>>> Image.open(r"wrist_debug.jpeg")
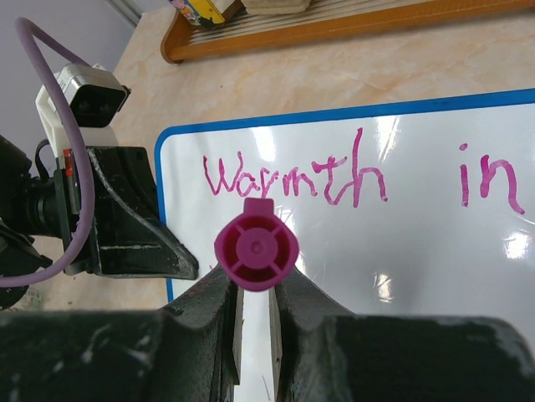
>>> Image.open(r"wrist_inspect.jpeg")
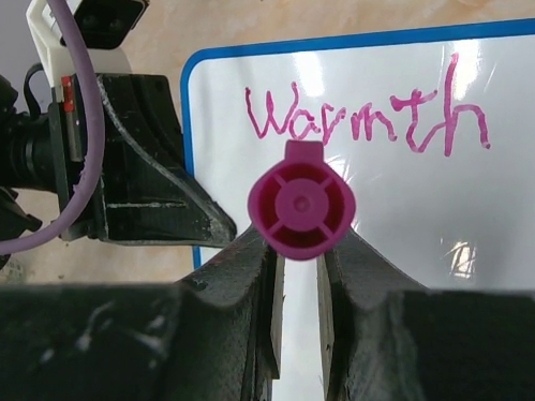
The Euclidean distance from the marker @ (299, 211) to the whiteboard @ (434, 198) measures 11 cm.
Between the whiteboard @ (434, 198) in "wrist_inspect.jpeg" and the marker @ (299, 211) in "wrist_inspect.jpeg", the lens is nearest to the marker.
